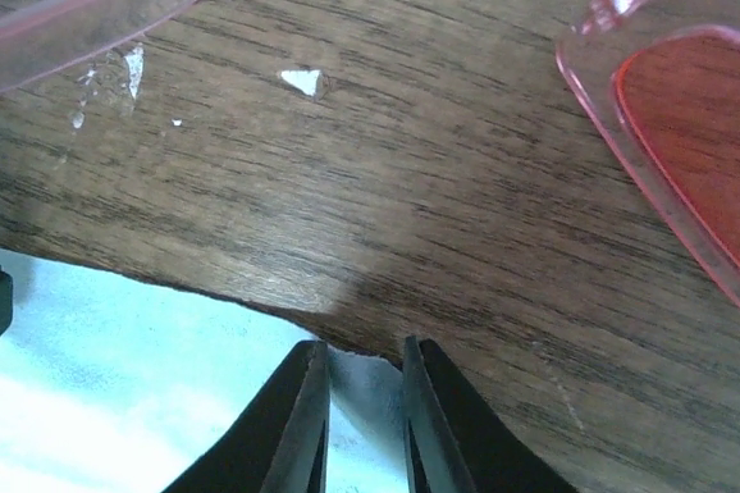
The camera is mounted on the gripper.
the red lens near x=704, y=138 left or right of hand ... right
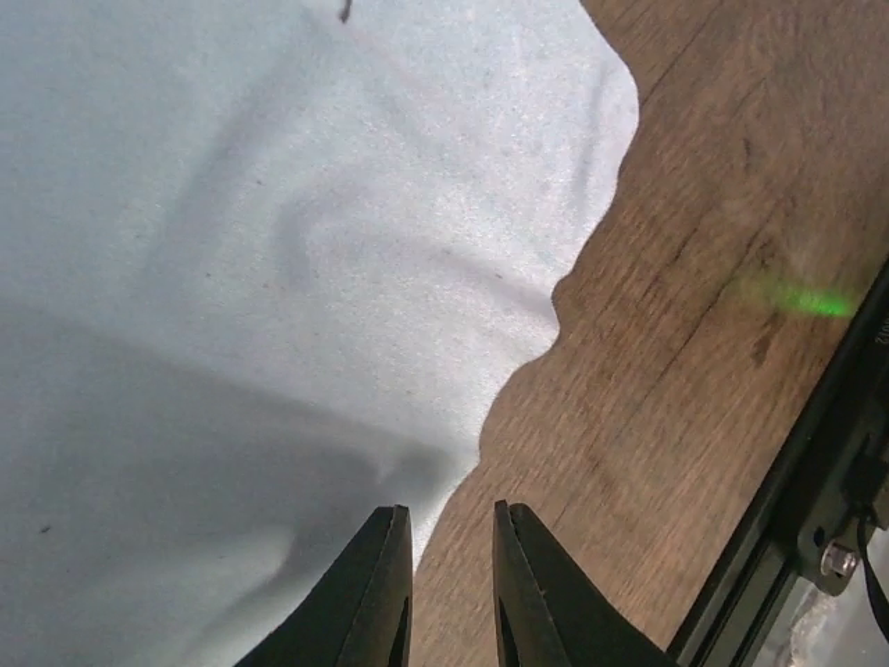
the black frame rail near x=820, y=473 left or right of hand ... right
